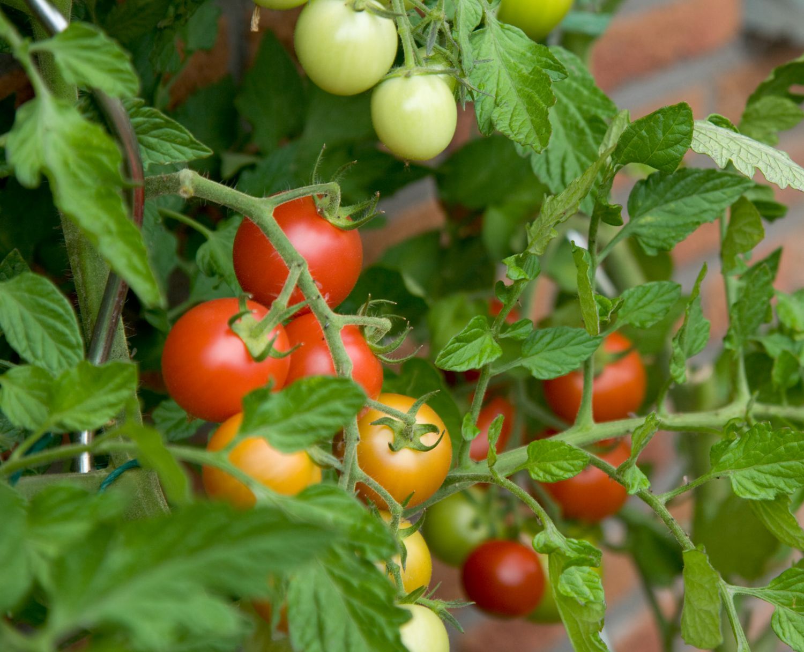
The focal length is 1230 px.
Question: Compute the norm of the vector from the yellow-orange ripening tomato near (257, 467) to the green leaf near (83, 183). (Unit: millimeters) Use a full sentence.
Answer: The actual distance between the yellow-orange ripening tomato near (257, 467) and the green leaf near (83, 183) is close to 102 mm.

Question: Compute the norm of the vector from pixel (760, 454) to the dark red tomato near (308, 242). (Unit: millimeters) Use a full sentence.
Answer: The actual distance between pixel (760, 454) and the dark red tomato near (308, 242) is close to 170 mm.

Question: Compute the norm of the vector from pixel (399, 432) to pixel (657, 229). (Unit: millimeters) Use a full sentence.
Answer: The actual distance between pixel (399, 432) and pixel (657, 229) is close to 129 mm.

Question: Compute the norm of the vector from the ripe red tomato near (216, 360) to pixel (306, 401). (Unit: millimeters) Use a full sentence.
Answer: The actual distance between the ripe red tomato near (216, 360) and pixel (306, 401) is close to 64 mm.

Question: the dark red tomato near (308, 242) further than 940 mm from cam
Return a boolean.
Answer: false

Question: Please tell me whether the ripe red tomato near (216, 360) or the green leaf near (83, 183) is farther from the camera. Use a full sentence.
Answer: Measured from the camera, the farther of the ripe red tomato near (216, 360) and the green leaf near (83, 183) is the ripe red tomato.

Question: Tell me the depth offset from pixel (306, 401) to pixel (399, 432). (Unit: millimeters) Use a full sentence.
Answer: From the camera, pixel (399, 432) is more distant than pixel (306, 401) by 67 mm.

